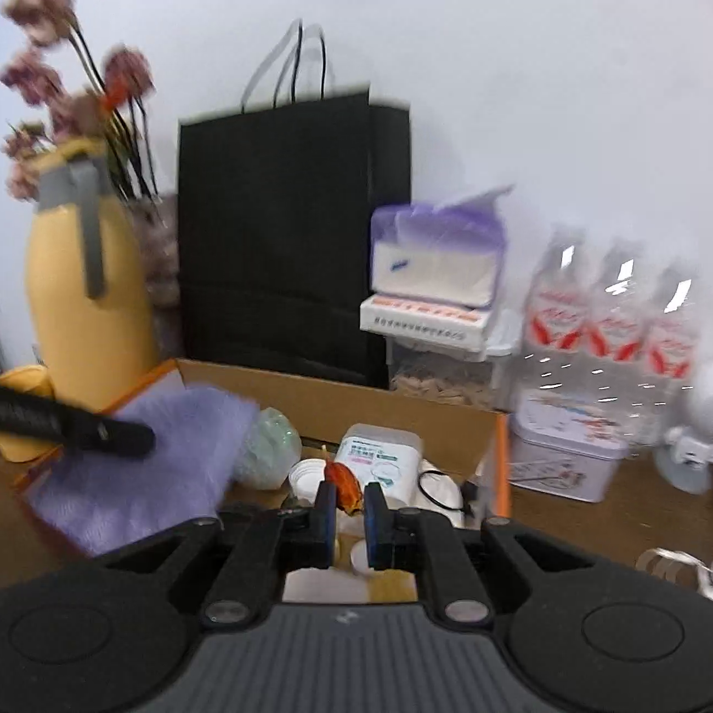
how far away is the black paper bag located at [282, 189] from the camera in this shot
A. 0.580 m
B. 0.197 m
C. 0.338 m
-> C.
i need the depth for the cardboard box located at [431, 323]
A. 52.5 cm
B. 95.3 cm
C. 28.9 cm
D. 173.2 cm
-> C.
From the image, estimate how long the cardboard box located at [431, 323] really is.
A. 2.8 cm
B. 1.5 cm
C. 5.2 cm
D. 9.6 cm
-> D.
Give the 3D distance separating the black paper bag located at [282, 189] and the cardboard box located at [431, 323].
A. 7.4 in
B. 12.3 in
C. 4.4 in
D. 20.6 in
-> A.
